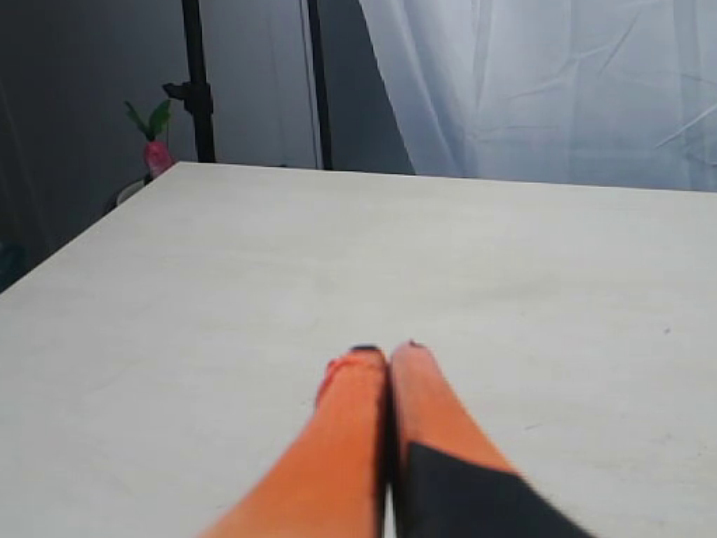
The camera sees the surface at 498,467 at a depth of 0.082 meters.
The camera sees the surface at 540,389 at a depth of 0.420 meters.
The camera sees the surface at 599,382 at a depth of 0.422 meters.
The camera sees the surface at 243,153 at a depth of 1.139 meters.
